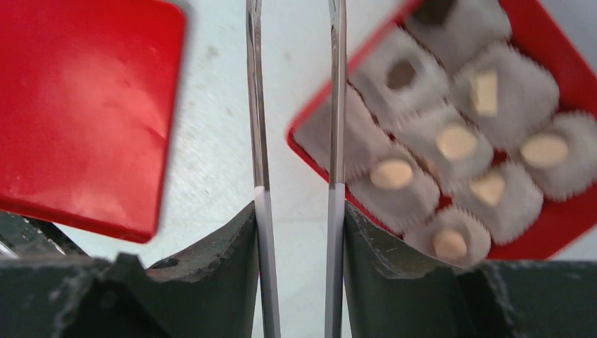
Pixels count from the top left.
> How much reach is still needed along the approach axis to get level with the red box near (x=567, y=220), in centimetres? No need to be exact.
Approx. 6 centimetres.
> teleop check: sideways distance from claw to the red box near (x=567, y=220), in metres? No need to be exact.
Right: 0.25 metres.
